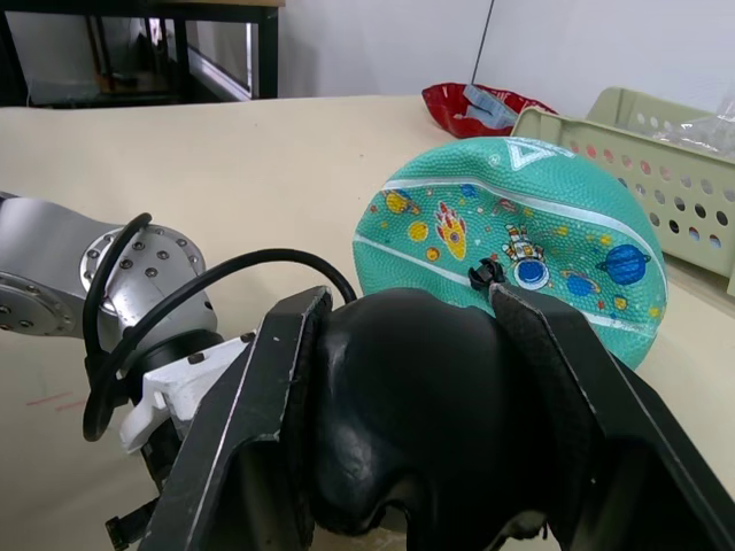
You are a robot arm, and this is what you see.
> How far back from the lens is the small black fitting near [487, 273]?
Roughly 9.5 inches from the viewpoint.
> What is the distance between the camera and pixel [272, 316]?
Close to 3.0 inches.
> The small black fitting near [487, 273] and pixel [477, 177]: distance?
It comes to 2.1 inches.
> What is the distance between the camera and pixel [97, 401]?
7.4 inches or so.
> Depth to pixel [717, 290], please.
Roughly 16.6 inches from the viewpoint.
